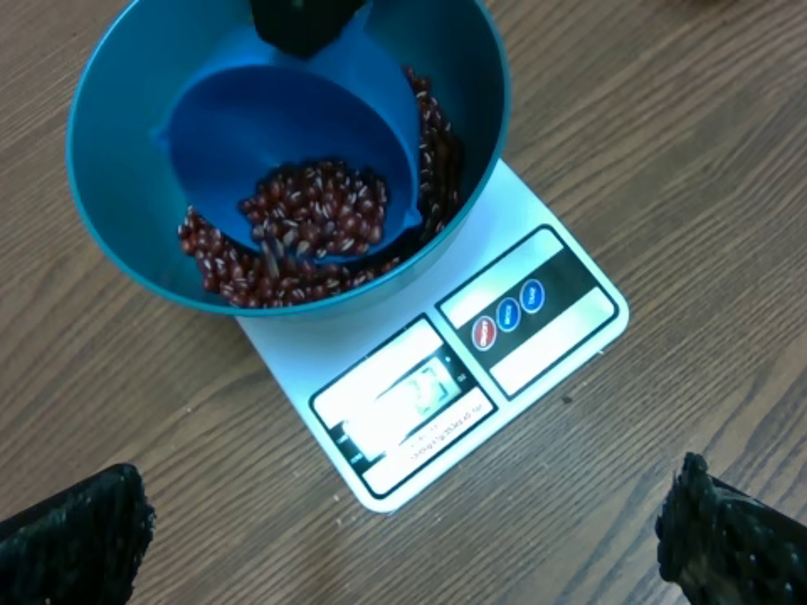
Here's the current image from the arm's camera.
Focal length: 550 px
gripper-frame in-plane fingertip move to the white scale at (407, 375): Left by 0.3 cm, down by 6.8 cm
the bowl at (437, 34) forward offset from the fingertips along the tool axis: 19.5 cm
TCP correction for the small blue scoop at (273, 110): Left by 4.6 cm, up by 5.1 cm
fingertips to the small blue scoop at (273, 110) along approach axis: 11.5 cm
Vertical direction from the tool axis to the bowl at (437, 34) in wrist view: Up
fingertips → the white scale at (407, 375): 15.6 cm
